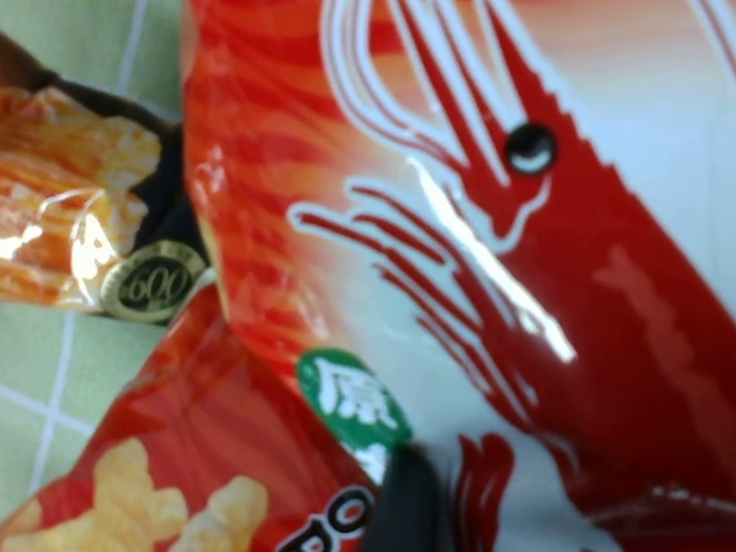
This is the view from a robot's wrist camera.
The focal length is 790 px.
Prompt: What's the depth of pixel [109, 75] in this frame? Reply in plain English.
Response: Looks like 19 centimeters.

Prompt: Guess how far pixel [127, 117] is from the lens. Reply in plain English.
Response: It's roughly 17 centimeters from the lens.

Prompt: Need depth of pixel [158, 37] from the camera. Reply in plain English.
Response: That's 18 centimeters.

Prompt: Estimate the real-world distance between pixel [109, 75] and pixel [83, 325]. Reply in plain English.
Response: They're about 6 centimeters apart.

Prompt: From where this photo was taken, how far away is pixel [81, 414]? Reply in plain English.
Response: I'd estimate 20 centimeters.

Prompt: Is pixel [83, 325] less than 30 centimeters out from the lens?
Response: Yep

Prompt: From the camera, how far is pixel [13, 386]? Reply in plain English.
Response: It's roughly 20 centimeters from the lens.

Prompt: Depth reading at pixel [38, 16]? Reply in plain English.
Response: Close to 19 centimeters.

